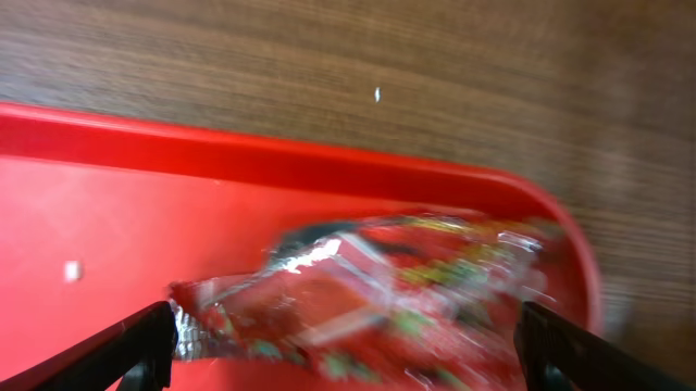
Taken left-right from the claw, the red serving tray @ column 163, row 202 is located 6 centimetres to the left.
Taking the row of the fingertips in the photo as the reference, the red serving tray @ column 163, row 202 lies above it.
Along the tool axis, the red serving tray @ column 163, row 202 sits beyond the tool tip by 4 centimetres.
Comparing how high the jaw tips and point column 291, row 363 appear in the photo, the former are higher.
